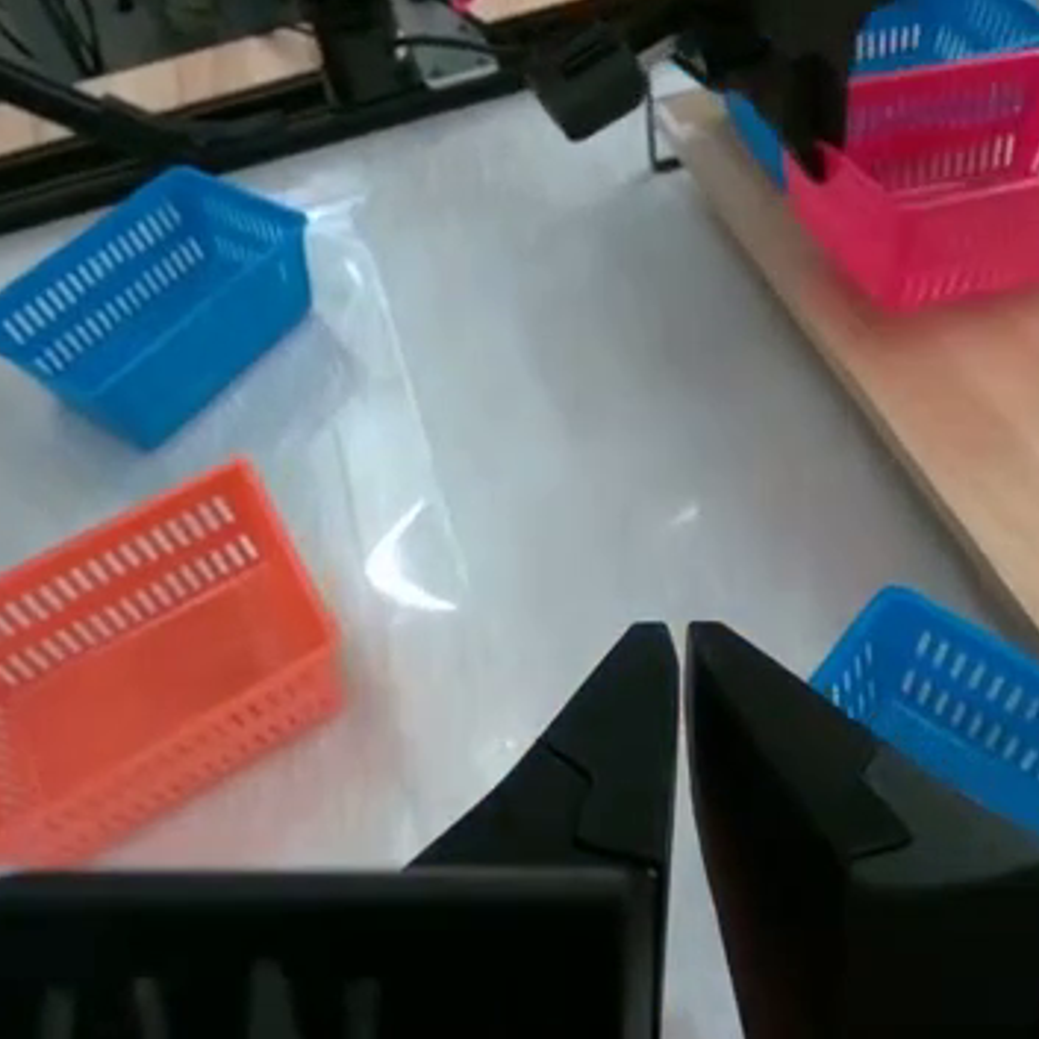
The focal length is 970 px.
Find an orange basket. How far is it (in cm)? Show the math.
Location: (119, 669)
Edge pixels: (38, 560), (163, 810)
Size in pixels = sqrt((163 - 38)^2 + (810 - 560)^2) = 280 px
True size ≈ 11.4 cm
Distance = focal length * true size / size in pixels = 970 * 11.4 / 280 = 39.5 cm
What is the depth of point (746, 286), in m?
0.519
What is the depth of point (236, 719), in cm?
35.5
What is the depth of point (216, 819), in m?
0.371
